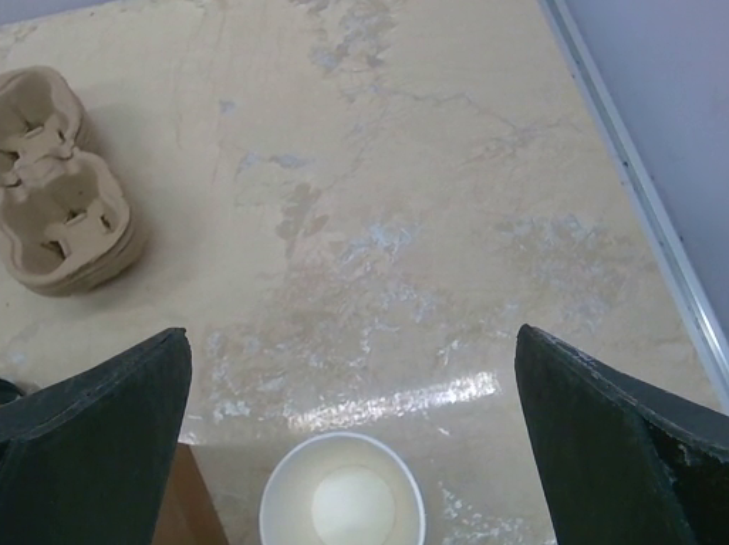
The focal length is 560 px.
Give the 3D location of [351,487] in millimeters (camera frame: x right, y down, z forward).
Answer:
(-10, 159, 411)

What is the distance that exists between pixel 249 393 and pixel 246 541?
0.357 feet

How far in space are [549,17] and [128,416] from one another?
23.86 inches

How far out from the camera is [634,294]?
1.515 ft

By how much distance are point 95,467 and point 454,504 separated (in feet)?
1.193

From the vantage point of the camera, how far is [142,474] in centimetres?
11.5

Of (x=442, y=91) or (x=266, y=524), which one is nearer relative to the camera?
(x=266, y=524)

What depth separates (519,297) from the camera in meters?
0.466

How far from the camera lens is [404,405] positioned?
43.9cm

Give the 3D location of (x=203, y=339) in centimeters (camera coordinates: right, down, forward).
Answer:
(-13.5, 5.7, 46.7)

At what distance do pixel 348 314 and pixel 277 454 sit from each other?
12.5 cm

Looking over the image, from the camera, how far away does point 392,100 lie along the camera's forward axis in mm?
545

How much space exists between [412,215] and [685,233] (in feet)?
0.814

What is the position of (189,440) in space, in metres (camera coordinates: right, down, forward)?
(-0.138, 0.133, 0.437)

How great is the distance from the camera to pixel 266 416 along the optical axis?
17.38 inches

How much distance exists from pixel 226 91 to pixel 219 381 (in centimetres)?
29.1

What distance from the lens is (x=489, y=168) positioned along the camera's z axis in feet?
1.680

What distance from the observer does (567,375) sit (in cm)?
11.2

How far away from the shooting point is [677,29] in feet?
1.534

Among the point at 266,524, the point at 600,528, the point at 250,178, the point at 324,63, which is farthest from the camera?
the point at 324,63

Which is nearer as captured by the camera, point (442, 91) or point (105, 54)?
point (442, 91)

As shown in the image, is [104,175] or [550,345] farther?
[104,175]

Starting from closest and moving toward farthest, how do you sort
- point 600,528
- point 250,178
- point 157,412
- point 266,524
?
point 600,528 → point 157,412 → point 266,524 → point 250,178
